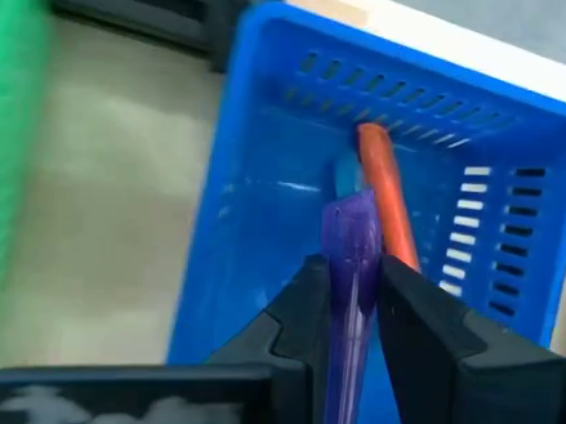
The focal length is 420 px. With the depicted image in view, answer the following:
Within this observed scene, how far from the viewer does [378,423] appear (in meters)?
0.173

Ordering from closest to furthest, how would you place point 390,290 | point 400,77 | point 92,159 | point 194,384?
1. point 194,384
2. point 390,290
3. point 400,77
4. point 92,159

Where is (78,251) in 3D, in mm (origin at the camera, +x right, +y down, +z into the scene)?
(-71, 14, 154)

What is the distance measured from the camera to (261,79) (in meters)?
0.137

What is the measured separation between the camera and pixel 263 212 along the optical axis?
161mm

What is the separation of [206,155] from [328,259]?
0.253ft

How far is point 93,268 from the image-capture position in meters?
0.155

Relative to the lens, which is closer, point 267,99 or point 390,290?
point 390,290

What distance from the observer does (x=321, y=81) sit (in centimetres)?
13.1

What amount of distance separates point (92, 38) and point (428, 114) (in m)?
0.118

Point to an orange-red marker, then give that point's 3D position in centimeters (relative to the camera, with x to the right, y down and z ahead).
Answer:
(387,200), at (3.8, -0.4, 15.0)

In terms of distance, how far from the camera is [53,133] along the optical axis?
5.86 inches

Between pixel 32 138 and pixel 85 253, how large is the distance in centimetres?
4.2

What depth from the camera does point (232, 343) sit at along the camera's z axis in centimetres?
6.5

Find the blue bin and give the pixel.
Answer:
(298,253)

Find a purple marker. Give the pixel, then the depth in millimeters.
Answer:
[351, 280], 98 millimeters

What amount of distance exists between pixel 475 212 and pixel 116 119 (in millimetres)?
139

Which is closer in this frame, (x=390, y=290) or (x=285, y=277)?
(x=390, y=290)

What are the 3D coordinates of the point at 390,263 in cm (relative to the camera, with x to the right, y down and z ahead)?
(2.6, 1.2, 9.9)

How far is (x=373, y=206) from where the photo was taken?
0.335ft
